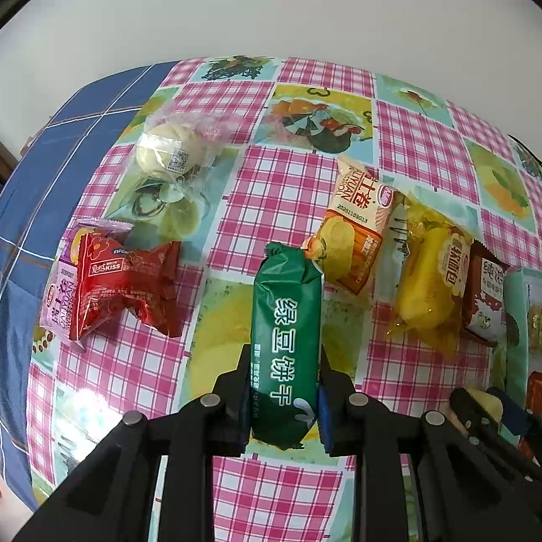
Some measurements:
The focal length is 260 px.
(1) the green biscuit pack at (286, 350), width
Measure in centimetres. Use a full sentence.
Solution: The green biscuit pack at (286, 350) is approximately 2.4 cm in width.
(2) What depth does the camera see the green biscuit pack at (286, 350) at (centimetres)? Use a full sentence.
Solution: Looking through the camera, the green biscuit pack at (286, 350) is about 8.5 cm away.
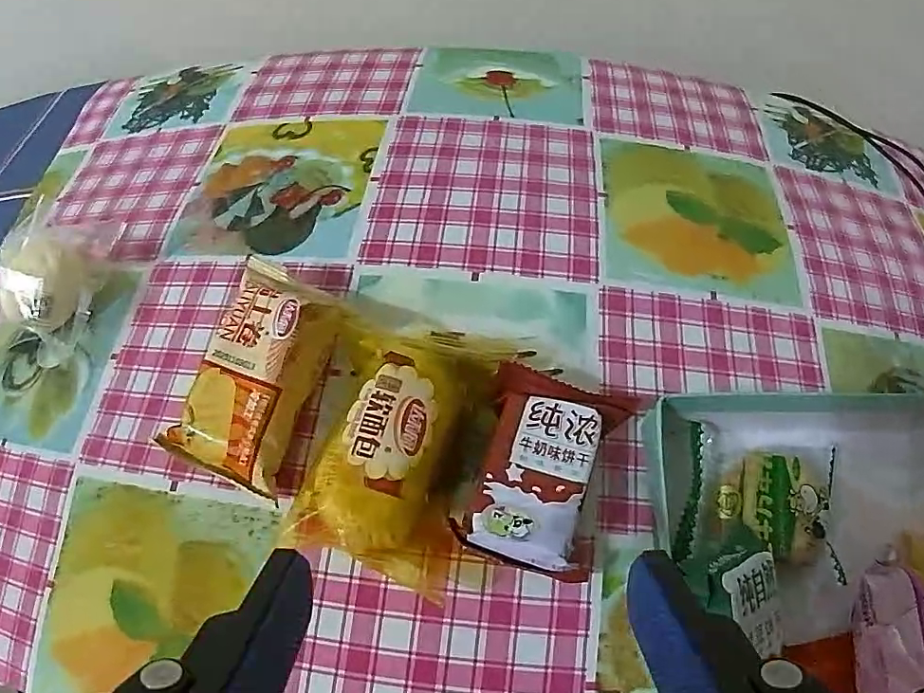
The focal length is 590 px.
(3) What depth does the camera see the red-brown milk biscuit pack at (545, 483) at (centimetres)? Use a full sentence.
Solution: Looking through the camera, the red-brown milk biscuit pack at (545, 483) is about 21.3 cm away.
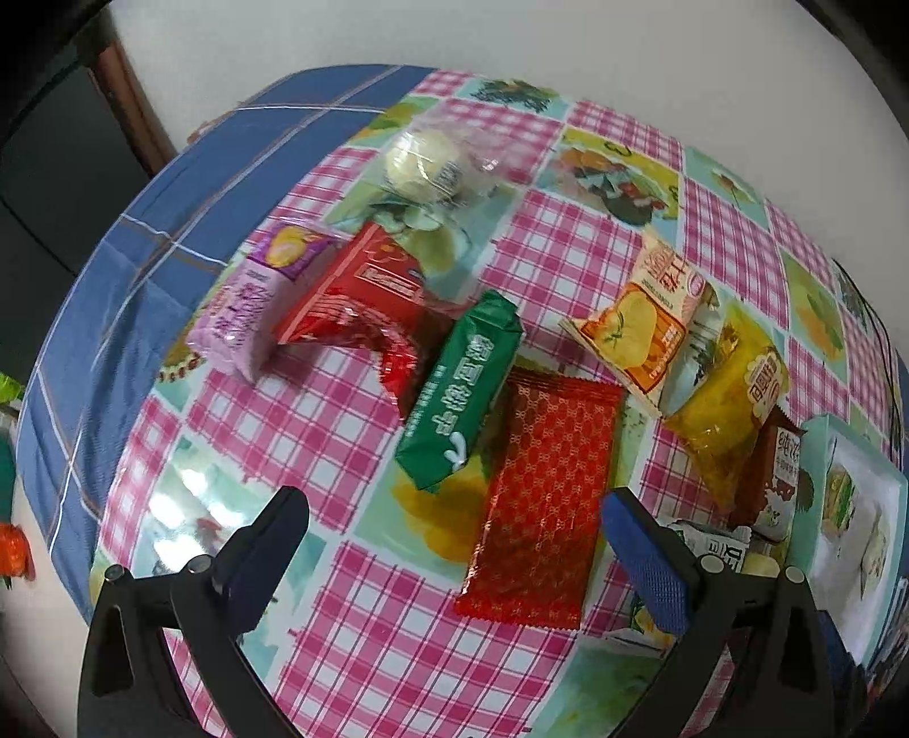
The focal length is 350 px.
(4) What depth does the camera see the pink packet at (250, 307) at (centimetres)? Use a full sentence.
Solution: Looking through the camera, the pink packet at (250, 307) is about 14.9 cm away.
